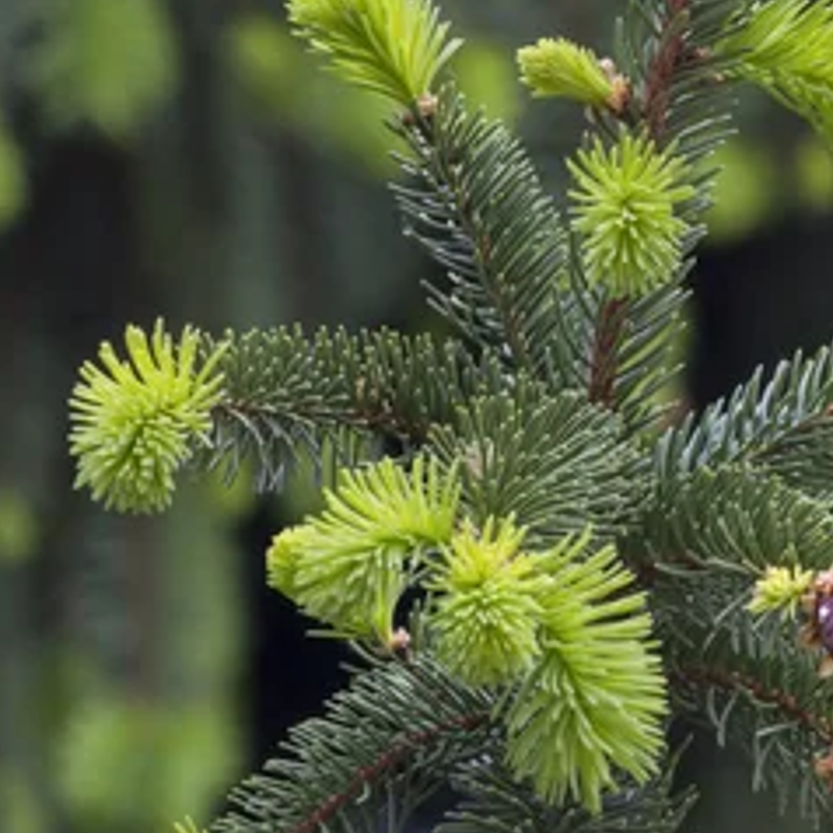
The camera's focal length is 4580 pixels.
Input: The bright green new growth at column 589, row 684 less wide than 1.1 cm? True or false?
Output: false
Input: Tell me how long the bright green new growth at column 589, row 684 is, end to end. Use cm.
Output: 4.5 cm
Input: Estimate how far from the lens the bright green new growth at column 589, row 684 is. Use cm.
Output: 80.2 cm
